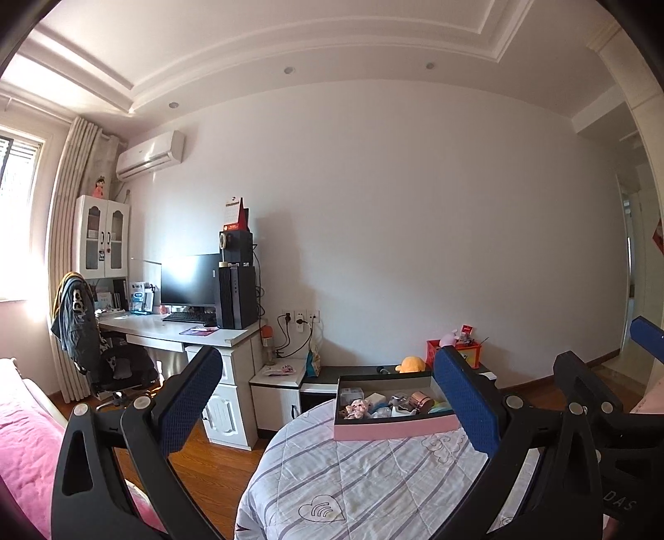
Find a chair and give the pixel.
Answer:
[89, 332]

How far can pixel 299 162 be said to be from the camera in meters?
1.705

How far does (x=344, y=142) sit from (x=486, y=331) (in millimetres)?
1709

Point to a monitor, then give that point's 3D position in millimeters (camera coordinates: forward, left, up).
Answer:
(189, 279), at (1626, 966, -46)

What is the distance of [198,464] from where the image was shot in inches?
39.56

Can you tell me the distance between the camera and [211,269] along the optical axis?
1.611m

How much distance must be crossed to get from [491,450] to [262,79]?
89.56 inches

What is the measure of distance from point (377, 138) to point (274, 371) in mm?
1721

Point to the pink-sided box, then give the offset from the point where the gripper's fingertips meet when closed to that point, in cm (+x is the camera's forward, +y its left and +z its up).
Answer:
[394,428], offset (32.1, -14.4, -29.0)

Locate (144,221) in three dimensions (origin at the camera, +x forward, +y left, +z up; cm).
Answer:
(188.0, 167.0, 47.7)

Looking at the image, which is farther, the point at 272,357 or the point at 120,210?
the point at 120,210

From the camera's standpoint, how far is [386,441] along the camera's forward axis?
44.6 cm

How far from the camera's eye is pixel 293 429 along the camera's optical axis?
501mm

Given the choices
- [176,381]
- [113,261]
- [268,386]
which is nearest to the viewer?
[176,381]

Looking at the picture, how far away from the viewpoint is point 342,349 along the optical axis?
1663 mm

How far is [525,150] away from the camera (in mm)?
1490

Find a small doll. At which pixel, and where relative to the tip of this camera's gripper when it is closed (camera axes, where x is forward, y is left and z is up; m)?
(356, 408), offset (0.373, -0.066, -0.262)

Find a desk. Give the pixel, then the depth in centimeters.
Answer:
(174, 332), 128.0 centimeters

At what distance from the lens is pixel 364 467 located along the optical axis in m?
0.369

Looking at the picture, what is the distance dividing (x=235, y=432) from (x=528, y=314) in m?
2.202

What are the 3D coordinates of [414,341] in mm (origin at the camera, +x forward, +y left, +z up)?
(1613, -595, -458)

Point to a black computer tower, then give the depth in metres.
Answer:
[238, 296], 1.395 metres

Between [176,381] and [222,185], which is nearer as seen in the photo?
[176,381]
